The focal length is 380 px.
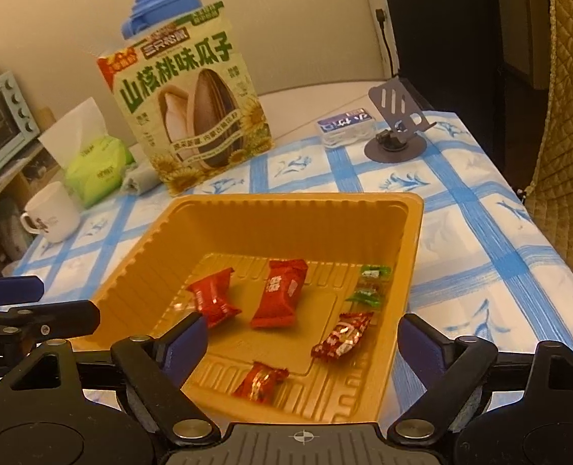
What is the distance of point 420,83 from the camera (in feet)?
2.788

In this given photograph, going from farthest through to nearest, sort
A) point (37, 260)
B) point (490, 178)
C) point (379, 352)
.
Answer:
point (37, 260)
point (490, 178)
point (379, 352)

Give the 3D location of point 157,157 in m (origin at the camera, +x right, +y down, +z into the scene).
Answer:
(-0.190, -0.109, 0.529)

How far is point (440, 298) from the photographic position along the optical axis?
0.295 metres

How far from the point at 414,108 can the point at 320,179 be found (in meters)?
0.157

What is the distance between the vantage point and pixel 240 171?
22.67 inches

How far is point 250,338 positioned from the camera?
32.2cm

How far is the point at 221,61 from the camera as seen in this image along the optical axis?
1.626ft

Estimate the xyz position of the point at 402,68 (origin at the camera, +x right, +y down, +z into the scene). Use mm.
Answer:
(279, -398, 830)

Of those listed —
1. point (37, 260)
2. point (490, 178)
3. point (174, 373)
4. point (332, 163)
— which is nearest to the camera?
point (174, 373)

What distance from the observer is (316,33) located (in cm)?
106.2

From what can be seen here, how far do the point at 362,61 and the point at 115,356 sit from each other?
1.220 meters

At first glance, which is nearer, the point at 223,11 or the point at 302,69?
the point at 223,11

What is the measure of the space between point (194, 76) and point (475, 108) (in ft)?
2.406

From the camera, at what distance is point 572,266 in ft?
2.006

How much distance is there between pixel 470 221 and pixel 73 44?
4.359 ft

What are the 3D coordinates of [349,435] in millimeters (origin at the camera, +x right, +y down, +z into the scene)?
(10, 34, 56)

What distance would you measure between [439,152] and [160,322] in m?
0.394

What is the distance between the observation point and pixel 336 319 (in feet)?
1.020

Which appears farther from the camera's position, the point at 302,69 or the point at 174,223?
the point at 302,69

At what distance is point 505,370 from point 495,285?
24.1 centimetres

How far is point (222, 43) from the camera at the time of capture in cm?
48.2

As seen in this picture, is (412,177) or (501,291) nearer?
(501,291)
